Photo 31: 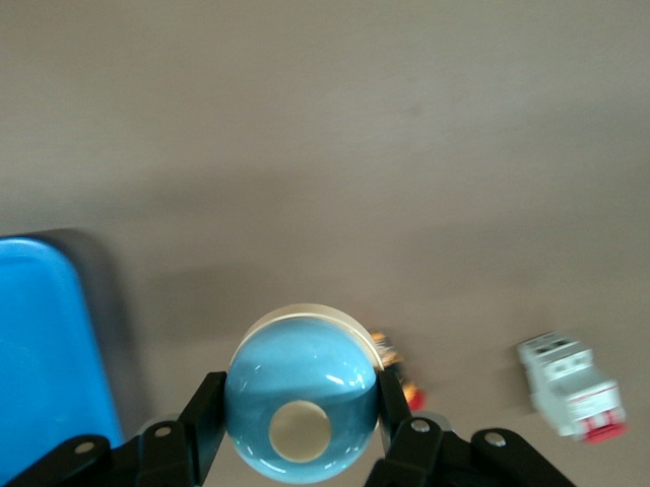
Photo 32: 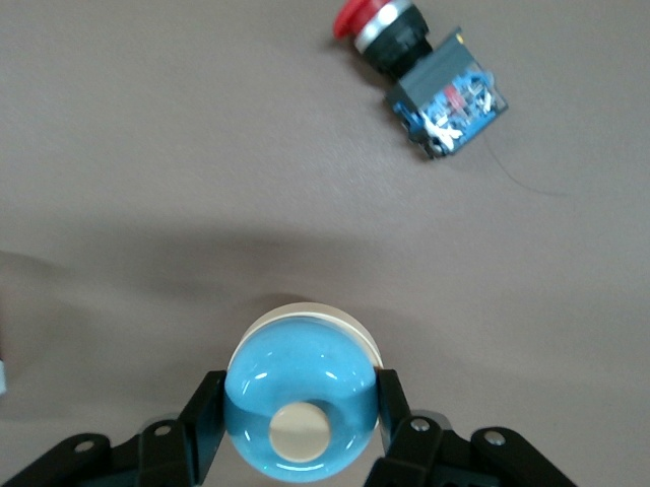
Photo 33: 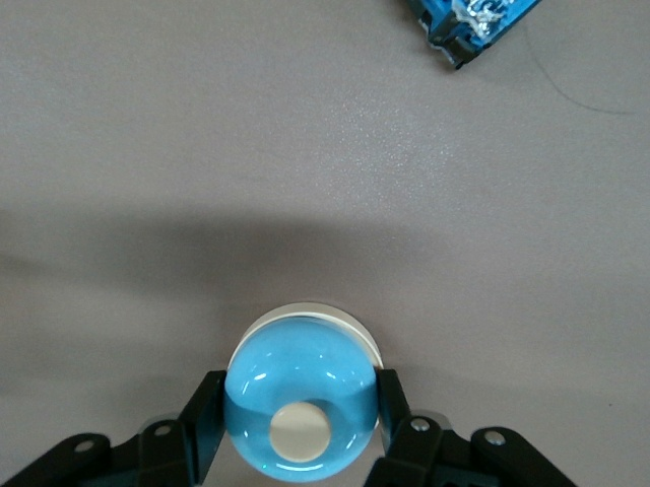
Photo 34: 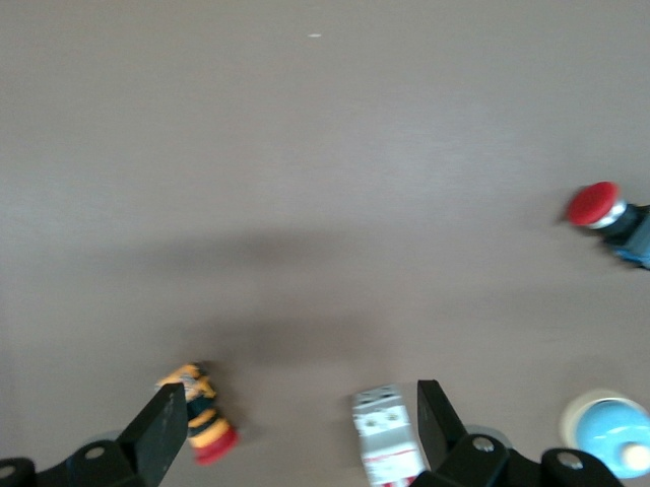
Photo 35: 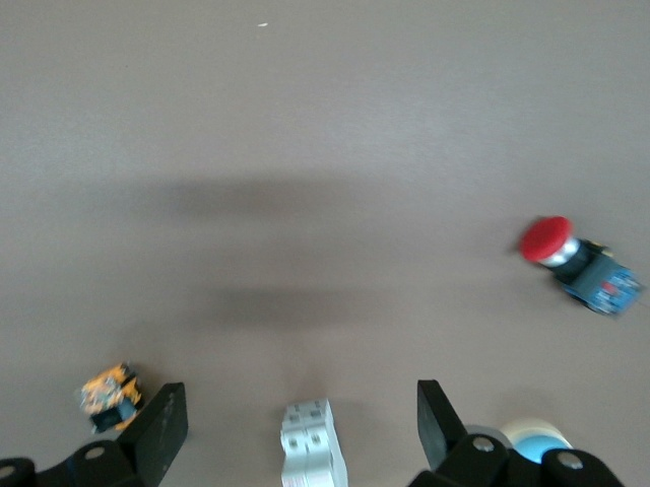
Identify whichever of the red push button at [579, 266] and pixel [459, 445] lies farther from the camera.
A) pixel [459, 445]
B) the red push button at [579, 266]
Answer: B
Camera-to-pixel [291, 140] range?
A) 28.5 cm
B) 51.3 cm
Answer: A
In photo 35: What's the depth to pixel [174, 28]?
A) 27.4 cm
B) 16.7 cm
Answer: A
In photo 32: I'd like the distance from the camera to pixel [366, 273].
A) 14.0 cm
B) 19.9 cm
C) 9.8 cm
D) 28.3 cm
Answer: B
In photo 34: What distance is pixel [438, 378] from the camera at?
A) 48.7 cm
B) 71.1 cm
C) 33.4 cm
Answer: C
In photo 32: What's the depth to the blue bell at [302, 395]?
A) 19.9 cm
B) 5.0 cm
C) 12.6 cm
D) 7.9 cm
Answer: C
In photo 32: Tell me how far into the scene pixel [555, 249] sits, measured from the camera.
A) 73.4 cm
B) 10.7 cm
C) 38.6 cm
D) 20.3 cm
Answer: D
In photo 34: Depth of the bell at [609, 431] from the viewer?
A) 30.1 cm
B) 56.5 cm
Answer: A
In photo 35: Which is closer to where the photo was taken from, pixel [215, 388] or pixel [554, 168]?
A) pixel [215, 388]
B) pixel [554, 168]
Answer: B
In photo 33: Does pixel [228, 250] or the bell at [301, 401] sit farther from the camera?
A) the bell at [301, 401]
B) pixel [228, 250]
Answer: B
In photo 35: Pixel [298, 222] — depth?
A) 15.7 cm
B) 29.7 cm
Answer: B
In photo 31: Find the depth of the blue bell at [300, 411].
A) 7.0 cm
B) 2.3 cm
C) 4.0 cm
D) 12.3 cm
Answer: D
